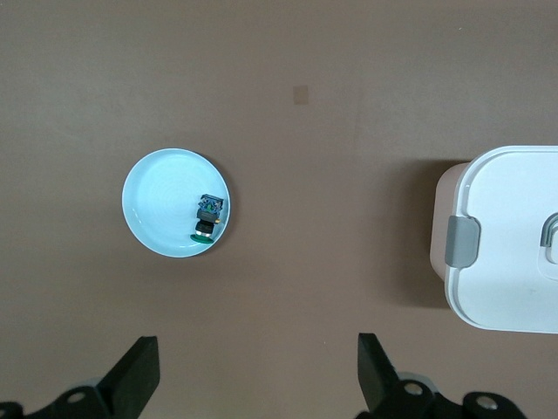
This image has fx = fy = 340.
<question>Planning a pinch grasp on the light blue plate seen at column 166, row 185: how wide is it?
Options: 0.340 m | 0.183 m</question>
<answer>0.183 m</answer>
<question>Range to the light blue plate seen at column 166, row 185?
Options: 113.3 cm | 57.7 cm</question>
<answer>57.7 cm</answer>
